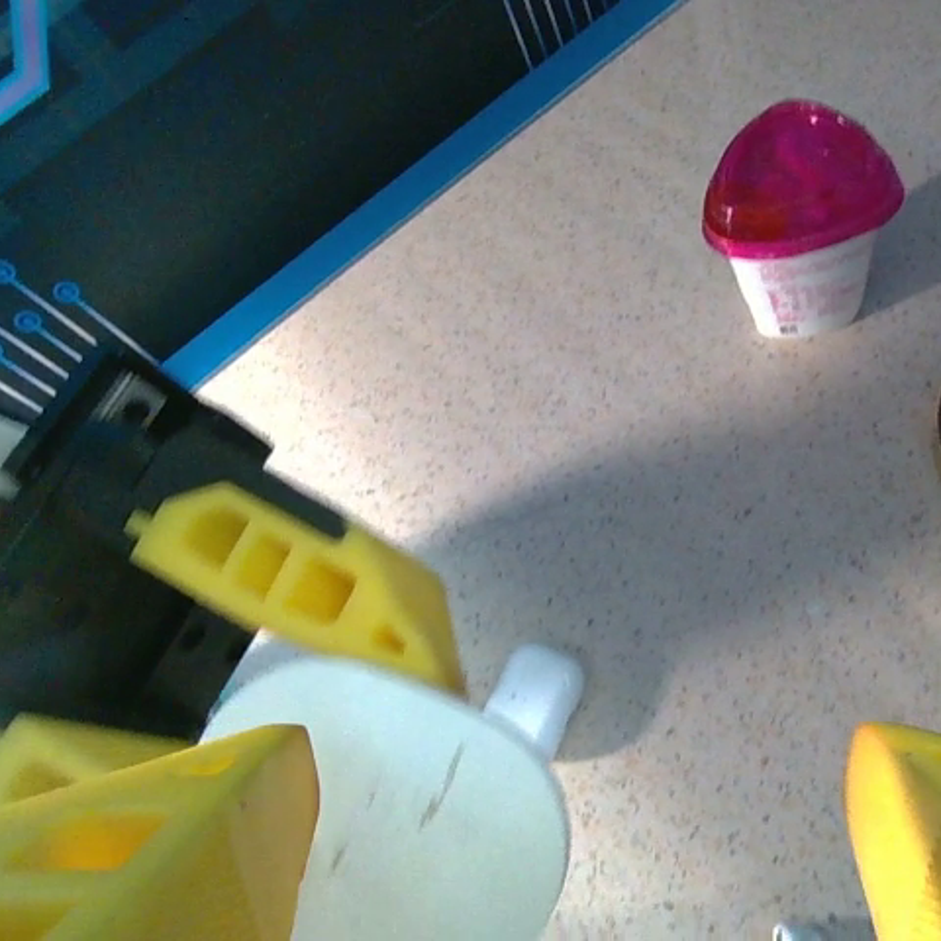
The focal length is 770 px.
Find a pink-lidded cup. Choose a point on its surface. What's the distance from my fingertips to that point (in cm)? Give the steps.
Where the fingertips would meet: pixel (578, 763), depth ≈ 9.3 cm
Pink-lidded cup: pixel (806, 187), depth ≈ 37.9 cm
Ahead = object depth - fingertip depth = 37.9 - 9.3 = 28.6 cm
Right of the fingertips ≈ 11.7 cm
Down from the fingertips ≈ -17.9 cm
Distance = sqrt(ahead^2 + right^2 + down^2) = sqrt(28.6^2 + 11.7^2 + (-17.9)^2) = 35.7 cm
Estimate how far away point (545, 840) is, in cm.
11.5
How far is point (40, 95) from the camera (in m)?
0.51
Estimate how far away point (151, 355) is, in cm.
66.4
